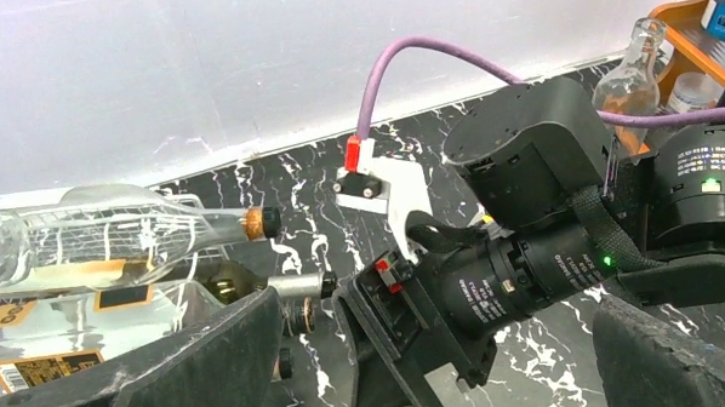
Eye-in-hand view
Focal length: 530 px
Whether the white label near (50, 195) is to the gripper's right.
no
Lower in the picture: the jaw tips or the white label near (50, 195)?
the jaw tips
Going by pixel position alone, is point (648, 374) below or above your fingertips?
below
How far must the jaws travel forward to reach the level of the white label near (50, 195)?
217 mm
